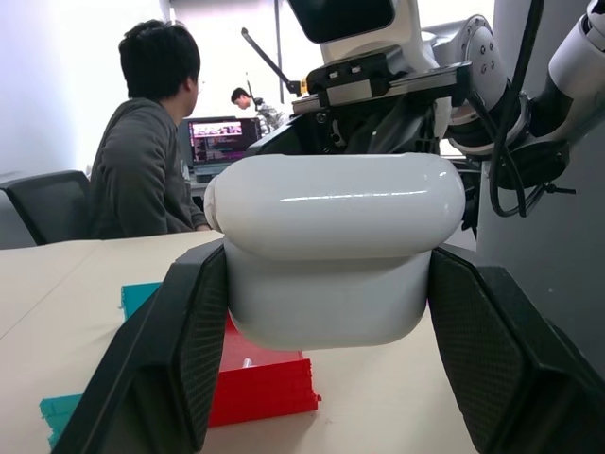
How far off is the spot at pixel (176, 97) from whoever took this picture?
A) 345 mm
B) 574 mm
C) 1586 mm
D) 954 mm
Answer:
D
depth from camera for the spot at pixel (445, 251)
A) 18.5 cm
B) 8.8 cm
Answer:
B
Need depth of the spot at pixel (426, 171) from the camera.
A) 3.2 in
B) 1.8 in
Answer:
A
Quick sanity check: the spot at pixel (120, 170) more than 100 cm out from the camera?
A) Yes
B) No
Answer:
B
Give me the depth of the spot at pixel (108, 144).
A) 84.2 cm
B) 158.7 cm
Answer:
A
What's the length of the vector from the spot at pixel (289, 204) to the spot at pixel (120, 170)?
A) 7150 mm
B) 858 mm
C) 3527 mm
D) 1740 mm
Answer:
B
